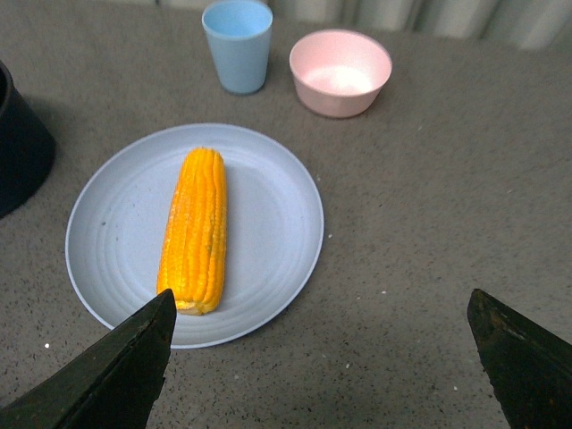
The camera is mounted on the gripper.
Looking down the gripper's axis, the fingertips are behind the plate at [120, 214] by 219 millimeters.
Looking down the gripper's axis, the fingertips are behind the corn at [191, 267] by 137 millimeters.
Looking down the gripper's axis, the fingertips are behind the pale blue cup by 408 millimeters.
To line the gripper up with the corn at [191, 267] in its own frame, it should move 80 millimeters to the left and 96 millimeters down.
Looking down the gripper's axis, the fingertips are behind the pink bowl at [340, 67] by 429 millimeters.
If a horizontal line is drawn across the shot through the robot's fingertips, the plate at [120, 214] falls above it.
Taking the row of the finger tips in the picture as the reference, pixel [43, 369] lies below it.
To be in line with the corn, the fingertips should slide 80 millimeters to the left.
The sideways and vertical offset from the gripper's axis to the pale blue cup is 69 millimeters to the left and 57 millimeters up.
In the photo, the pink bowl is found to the right of the gripper.
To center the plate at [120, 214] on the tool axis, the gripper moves 168 millimeters to the left and 96 millimeters down.
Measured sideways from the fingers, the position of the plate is 168 millimeters to the left.
